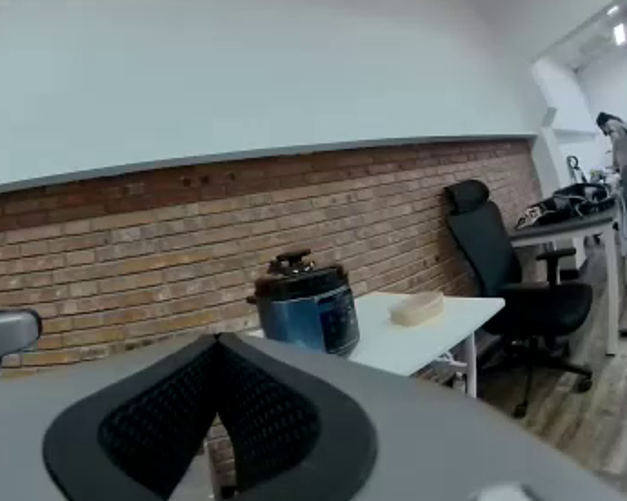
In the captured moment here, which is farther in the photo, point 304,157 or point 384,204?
point 384,204

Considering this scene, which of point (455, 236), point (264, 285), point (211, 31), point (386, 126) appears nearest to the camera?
point (264, 285)

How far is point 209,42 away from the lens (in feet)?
2.934

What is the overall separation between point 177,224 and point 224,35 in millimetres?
864

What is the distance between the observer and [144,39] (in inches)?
29.60

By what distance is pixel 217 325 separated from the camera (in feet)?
3.223

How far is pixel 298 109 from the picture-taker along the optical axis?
1.070 metres

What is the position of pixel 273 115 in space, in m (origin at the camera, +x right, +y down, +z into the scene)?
(-0.136, -0.535, 1.009)

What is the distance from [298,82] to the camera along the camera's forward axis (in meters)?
1.086

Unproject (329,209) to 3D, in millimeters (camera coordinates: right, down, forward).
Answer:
(76, -180, 1258)

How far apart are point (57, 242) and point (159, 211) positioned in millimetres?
410

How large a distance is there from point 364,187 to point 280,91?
0.607m

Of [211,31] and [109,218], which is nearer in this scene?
[109,218]

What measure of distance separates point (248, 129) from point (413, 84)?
1.110 m

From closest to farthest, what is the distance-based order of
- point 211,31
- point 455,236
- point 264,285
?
point 264,285 → point 211,31 → point 455,236

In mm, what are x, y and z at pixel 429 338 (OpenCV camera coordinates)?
(297, 221, 718)

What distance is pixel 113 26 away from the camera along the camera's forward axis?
0.683 metres

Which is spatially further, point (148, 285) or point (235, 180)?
point (235, 180)

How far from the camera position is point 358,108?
1.233 metres

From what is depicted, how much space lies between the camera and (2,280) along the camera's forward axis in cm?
58.3

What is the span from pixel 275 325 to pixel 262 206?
1.887ft

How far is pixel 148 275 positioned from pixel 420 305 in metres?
0.896

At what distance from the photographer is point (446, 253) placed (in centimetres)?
162.2
